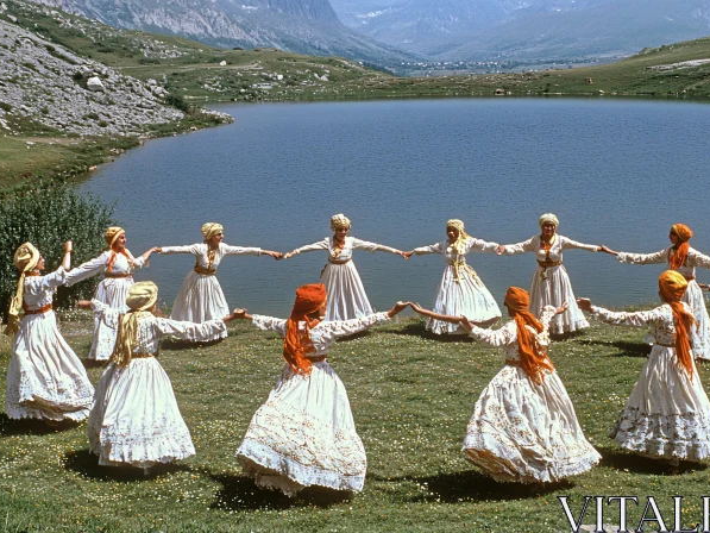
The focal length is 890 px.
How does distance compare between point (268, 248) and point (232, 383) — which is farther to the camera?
point (268, 248)

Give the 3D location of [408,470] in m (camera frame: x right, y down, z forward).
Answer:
(0.70, 2.68, 11.64)

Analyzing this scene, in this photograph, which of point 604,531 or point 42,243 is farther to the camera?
point 42,243

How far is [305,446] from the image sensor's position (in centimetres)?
1032

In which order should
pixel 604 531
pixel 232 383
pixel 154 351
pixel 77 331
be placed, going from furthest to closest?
pixel 77 331 → pixel 232 383 → pixel 154 351 → pixel 604 531

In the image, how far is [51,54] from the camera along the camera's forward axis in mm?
79292

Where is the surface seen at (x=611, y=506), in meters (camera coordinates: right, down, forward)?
(2.92, 2.73, 9.96)

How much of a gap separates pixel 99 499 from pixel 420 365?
7.44 m

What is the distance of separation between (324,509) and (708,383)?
788 cm

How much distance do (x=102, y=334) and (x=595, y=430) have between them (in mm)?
9583

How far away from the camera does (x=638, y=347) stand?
17296 millimetres

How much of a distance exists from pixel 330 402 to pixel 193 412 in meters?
4.41

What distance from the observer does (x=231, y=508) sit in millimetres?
10456

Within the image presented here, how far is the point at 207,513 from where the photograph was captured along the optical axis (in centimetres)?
1034

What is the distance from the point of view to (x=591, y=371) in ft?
52.3

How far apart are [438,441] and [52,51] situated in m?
76.3

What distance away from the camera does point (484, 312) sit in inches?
723

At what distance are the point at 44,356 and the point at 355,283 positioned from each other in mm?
7523

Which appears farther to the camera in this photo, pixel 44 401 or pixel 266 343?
pixel 266 343

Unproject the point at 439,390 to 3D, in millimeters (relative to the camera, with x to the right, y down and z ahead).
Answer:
(1452, 2136, 15195)

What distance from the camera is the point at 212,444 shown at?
504 inches

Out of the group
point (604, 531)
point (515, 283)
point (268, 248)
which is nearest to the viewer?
point (604, 531)

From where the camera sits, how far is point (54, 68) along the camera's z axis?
7412cm
